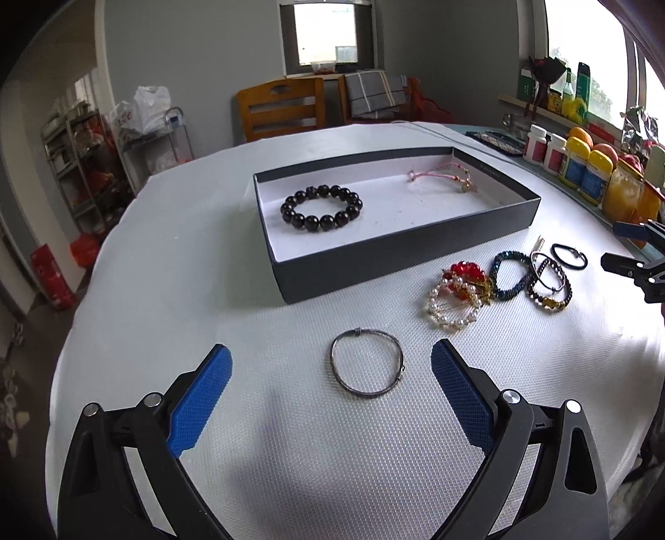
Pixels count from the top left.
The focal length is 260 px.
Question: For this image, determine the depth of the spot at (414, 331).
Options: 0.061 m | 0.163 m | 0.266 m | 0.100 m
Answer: 0.163 m

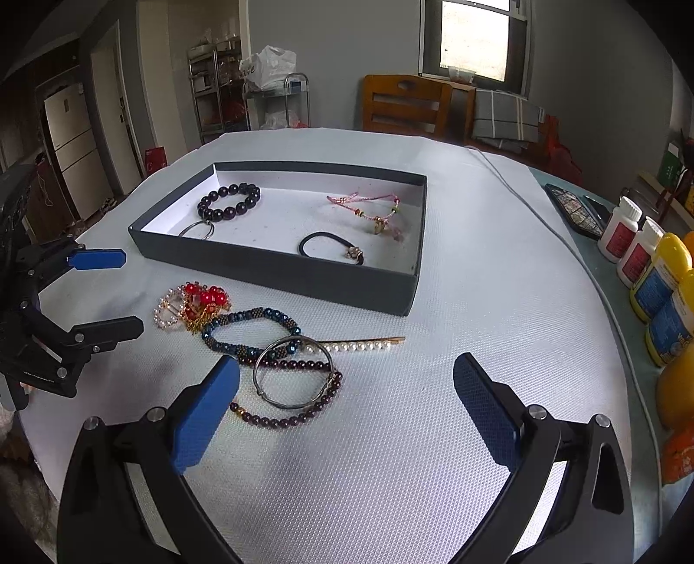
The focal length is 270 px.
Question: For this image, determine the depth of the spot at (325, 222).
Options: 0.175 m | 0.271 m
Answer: 0.271 m

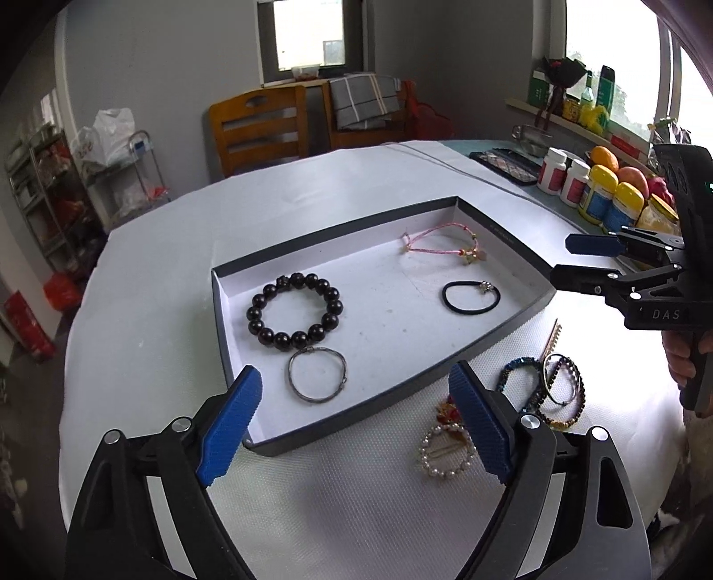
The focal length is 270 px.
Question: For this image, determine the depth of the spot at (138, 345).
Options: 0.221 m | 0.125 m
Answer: 0.221 m

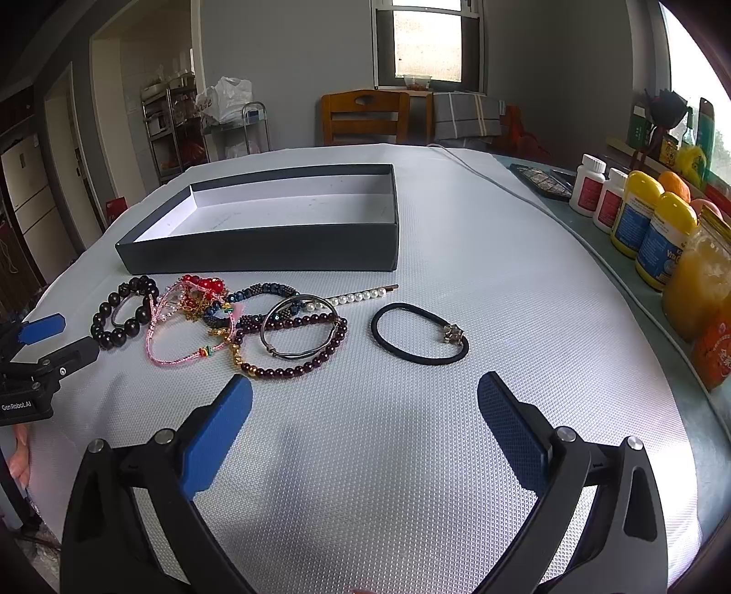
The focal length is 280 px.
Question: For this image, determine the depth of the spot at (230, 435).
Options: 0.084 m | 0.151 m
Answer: 0.084 m

